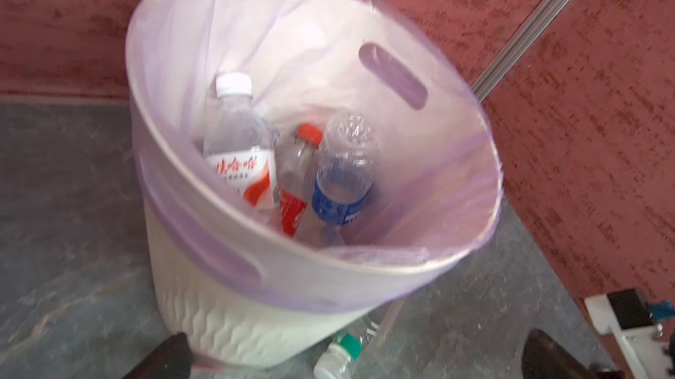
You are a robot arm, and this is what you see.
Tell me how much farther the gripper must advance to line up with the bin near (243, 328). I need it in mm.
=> 104 mm
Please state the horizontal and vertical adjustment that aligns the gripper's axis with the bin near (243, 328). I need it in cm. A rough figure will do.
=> Left by 8 cm; down by 12 cm
